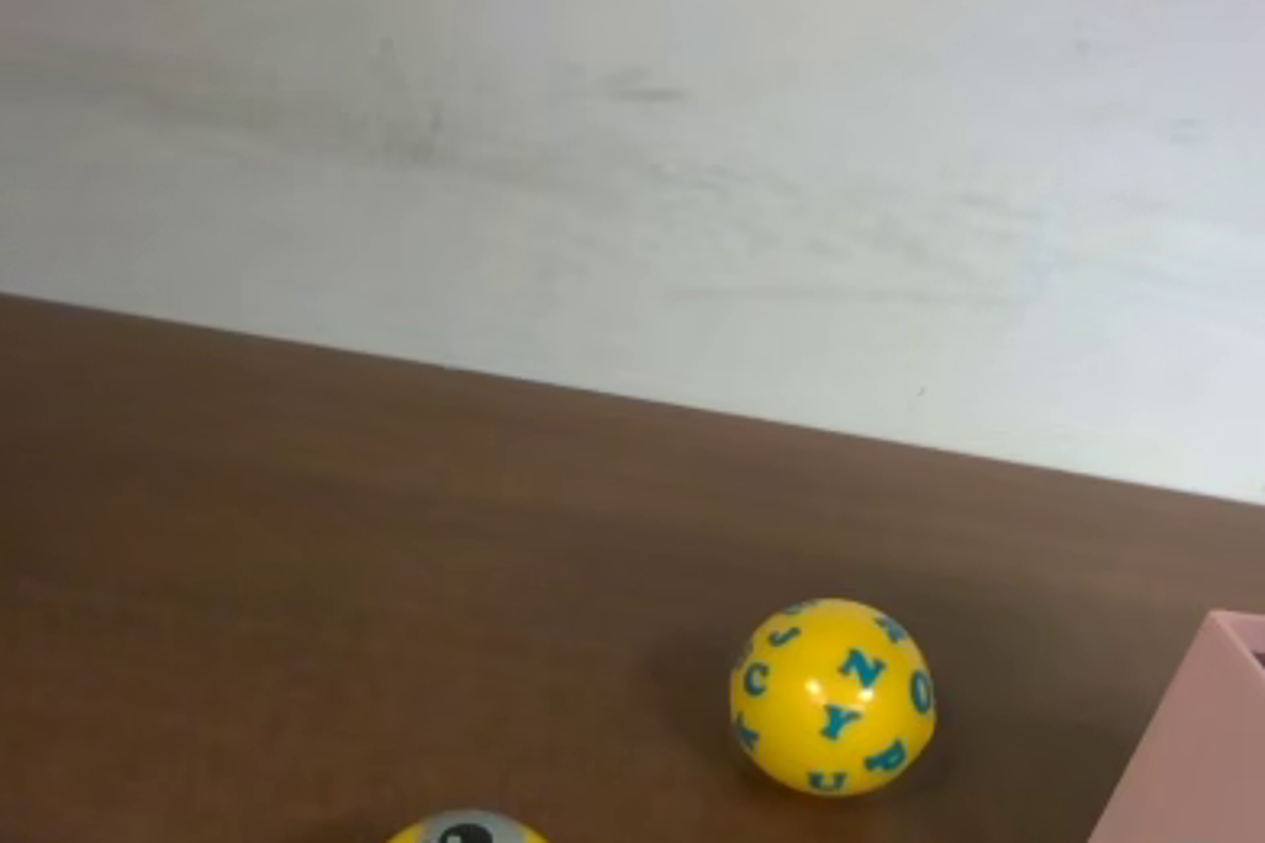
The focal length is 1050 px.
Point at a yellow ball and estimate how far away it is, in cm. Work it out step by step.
Position in the image: (832, 693)
Opposite edges: (732, 698), (931, 698)
Span in pixels = 931 - 732 = 199 px
Physical span ≈ 6.3 cm
Depth = focal length * physical span / span in pixels = 1050 * 6.3 / 199 = 33.2 cm
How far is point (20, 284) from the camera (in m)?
0.609
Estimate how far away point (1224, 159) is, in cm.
54.1
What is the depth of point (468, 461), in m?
0.525
